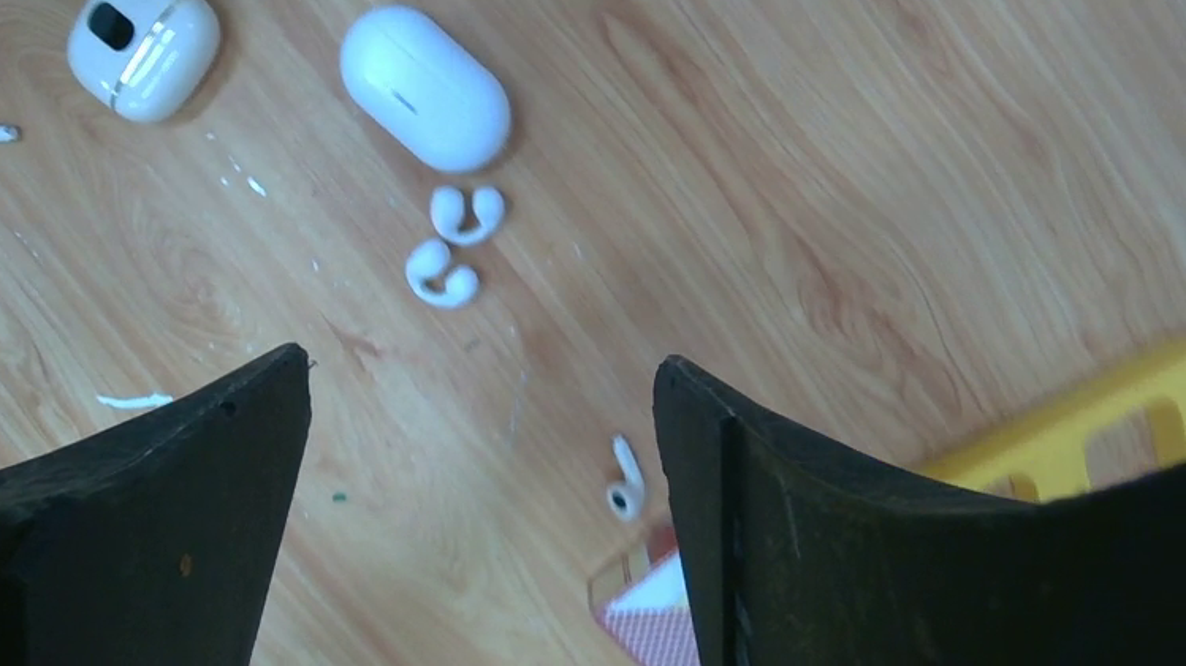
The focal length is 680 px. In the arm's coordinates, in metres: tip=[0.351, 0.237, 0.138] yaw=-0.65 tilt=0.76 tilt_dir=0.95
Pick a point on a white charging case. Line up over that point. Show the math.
White charging case: pixel (143, 40)
Spot straight below the gripper: (505, 292)
Offset right in the picture ≈ -0.126 m
Offset up in the picture ≈ 0.095 m
Picture right, in the arm's axes = (cos(yaw), sin(yaw)) = (cos(-0.65), sin(-0.65)) = (0.796, -0.605)
Picture up, in the arm's axes = (-sin(yaw), cos(yaw)) = (0.605, 0.796)
Move = offset right × picture right + offset up × picture up = -0.126 × (0.796, -0.605) + 0.095 × (0.605, 0.796) = (-0.043, 0.152) m
Goal = tip + move = (0.351, 0.237) + (-0.043, 0.152) = (0.308, 0.389) m
Length of the move = √((-0.043)² + 0.152²) = 0.158 m
Lined up already (within 0.02 m)? 0.158 ≥ 0.02, so no
